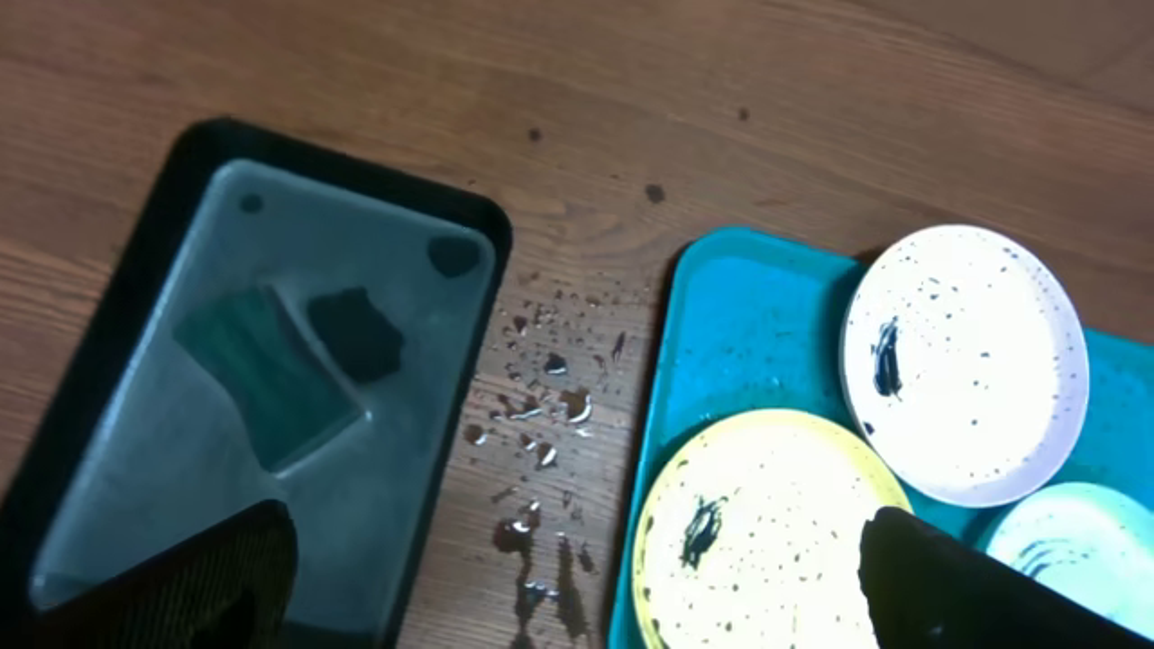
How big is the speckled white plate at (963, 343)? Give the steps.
True span ≈ 18.7 cm
Opposite edges: (965, 226), (965, 505)
Span in pixels = 505 - 226 = 279 px
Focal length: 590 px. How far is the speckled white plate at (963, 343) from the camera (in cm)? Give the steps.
Distance from the camera = focal length · true span / span in pixels = 590 · 18.7 / 279 = 39.5 cm
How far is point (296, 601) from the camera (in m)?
0.304
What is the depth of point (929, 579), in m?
0.078
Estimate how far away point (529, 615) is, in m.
0.330
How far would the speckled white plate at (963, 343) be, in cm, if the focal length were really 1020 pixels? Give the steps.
Distance from the camera = focal length · true span / span in pixels = 1020 · 18.7 / 279 = 68.4 cm
